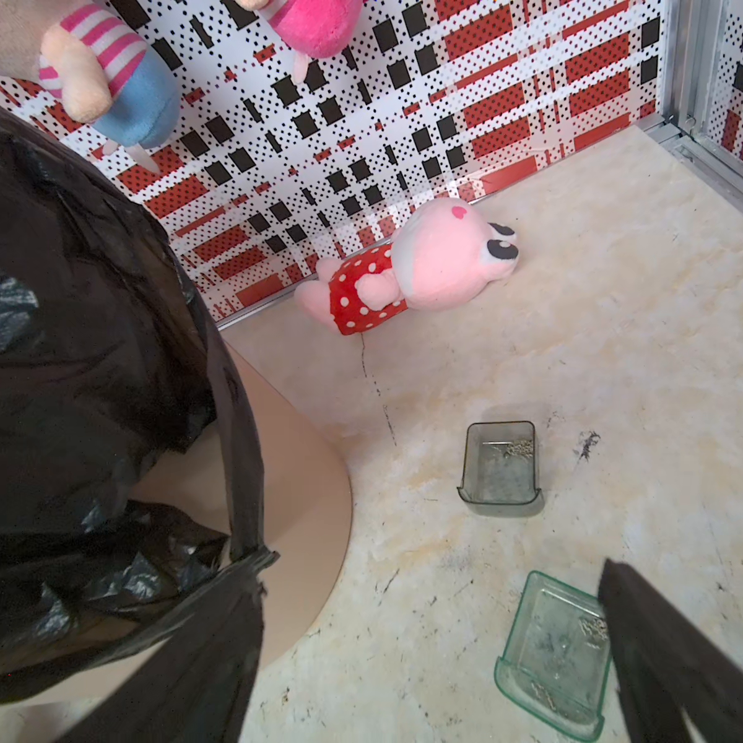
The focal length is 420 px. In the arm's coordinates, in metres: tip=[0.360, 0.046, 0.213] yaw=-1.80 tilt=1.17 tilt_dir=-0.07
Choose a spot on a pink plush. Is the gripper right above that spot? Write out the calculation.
Pink plush: at (449, 251)
Spot straight below the gripper: (550, 676)
Gap right in the image: about -0.025 m
Gap up in the image: about 0.271 m
Image right, in the arm's axes = (cos(yaw), sin(yaw)) = (cos(-1.80), sin(-1.80)) = (-0.227, -0.974)
Image up, in the arm's axes = (-sin(yaw), cos(yaw)) = (0.974, -0.227)
Move = gap right * image right + gap up * image up = -0.025 * (-0.227, -0.974) + 0.271 * (0.974, -0.227) = (0.270, -0.037) m
Target = tip + move = (0.360, 0.046) + (0.270, -0.037) = (0.630, 0.009) m
Length of the move = sqrt(0.270^2 + (-0.037)^2) = 0.273 m
Lined up (within 0.02 m)? 0.273 >= 0.02, so no
